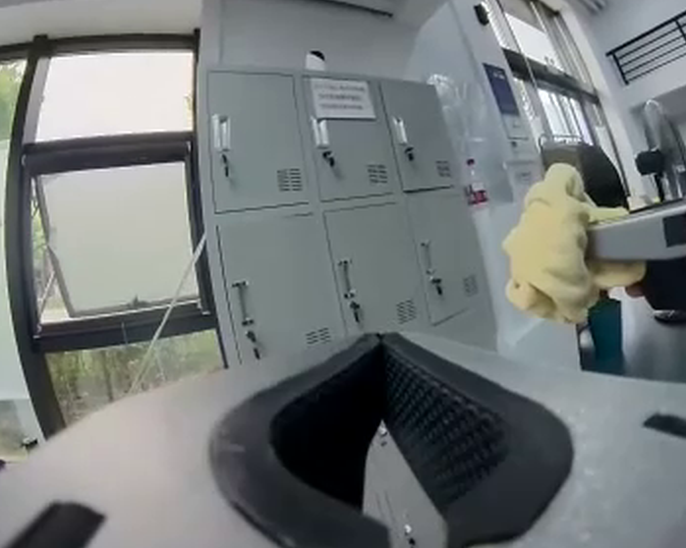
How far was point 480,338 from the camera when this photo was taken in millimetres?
1086

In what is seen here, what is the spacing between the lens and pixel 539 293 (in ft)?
0.551

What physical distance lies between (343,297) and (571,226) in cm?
74.7

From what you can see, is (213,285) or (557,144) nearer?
(213,285)

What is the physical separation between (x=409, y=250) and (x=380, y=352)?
882mm

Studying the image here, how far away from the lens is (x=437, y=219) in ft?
3.312

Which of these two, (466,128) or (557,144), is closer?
(466,128)

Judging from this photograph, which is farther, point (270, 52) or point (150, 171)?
point (150, 171)

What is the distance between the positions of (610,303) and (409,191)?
144.3 cm

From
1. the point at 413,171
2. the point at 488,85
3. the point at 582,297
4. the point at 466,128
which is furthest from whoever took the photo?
the point at 488,85

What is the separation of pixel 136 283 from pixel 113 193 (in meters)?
0.484

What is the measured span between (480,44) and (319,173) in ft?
7.541

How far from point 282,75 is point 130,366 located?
5.390ft

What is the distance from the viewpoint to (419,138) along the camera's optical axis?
0.989m

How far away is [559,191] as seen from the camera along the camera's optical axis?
0.504 feet

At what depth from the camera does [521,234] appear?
17.3cm

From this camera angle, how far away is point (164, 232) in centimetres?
145.5

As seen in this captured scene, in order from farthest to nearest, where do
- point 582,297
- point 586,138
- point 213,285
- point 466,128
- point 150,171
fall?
point 586,138, point 150,171, point 466,128, point 213,285, point 582,297

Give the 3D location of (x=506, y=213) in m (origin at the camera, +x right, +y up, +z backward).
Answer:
(0.660, 0.221, -1.078)

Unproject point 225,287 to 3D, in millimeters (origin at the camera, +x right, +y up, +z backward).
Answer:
(-295, -42, -745)

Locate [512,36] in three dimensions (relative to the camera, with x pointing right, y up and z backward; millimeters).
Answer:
(2154, 2905, -2567)

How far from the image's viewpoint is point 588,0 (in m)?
3.309

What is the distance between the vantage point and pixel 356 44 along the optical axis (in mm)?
1392
